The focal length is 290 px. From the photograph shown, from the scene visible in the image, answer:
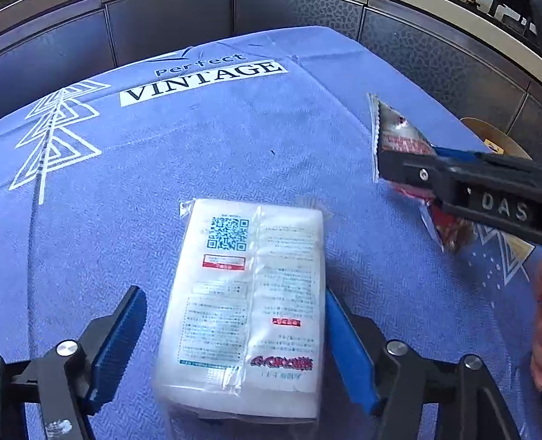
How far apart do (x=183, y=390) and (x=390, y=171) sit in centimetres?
14.6

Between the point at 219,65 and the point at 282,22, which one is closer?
the point at 219,65

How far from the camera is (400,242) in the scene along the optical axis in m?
0.168

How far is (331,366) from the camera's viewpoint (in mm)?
125

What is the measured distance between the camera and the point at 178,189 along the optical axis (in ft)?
0.571

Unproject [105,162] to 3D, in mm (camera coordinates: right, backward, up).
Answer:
(-118, -182, 42)

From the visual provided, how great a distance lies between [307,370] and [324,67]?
0.301m

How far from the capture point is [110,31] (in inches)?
17.72

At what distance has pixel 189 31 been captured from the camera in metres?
0.609

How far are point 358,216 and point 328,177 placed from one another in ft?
0.114

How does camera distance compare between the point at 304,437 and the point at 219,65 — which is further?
the point at 219,65

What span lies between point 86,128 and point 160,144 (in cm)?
7.9

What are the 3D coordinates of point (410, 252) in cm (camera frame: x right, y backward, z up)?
(8.7, -16.5, -2.0)

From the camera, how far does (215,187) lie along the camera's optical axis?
17.8cm

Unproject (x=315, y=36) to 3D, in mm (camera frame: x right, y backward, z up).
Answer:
(69, -338, 248)

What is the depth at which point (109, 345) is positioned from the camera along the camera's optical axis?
0.071 m

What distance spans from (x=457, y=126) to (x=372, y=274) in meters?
0.217

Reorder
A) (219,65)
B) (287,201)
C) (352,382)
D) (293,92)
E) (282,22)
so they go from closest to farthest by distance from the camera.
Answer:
1. (352,382)
2. (287,201)
3. (293,92)
4. (219,65)
5. (282,22)

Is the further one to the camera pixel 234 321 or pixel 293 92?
pixel 293 92

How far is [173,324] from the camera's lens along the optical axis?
3.83 inches

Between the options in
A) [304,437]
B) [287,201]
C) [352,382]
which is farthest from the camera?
[287,201]

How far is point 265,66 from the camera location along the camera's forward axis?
0.918ft

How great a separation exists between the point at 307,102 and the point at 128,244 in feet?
0.619
